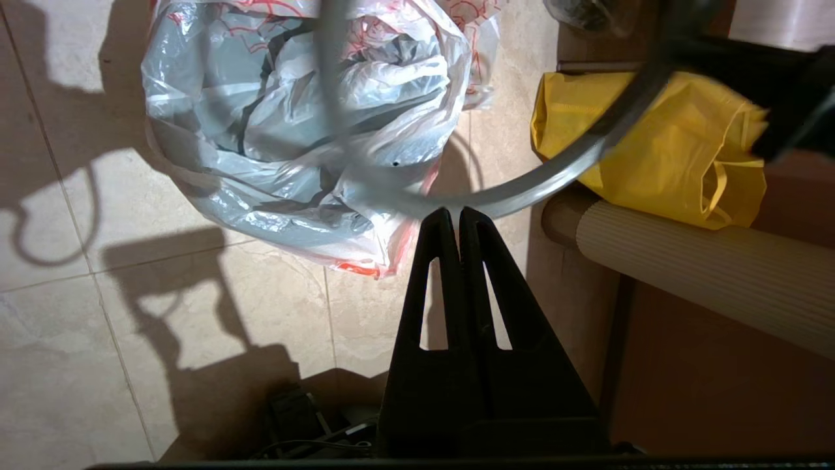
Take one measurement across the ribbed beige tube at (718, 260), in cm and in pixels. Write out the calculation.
Physical size ≈ 13.9 cm
Edges: (701, 305), (732, 227)
Size in the image = √((732 − 701)² + (305 − 227)²) = 84 px
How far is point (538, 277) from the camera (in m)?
1.023
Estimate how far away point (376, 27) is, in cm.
35.7
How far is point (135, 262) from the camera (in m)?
0.577
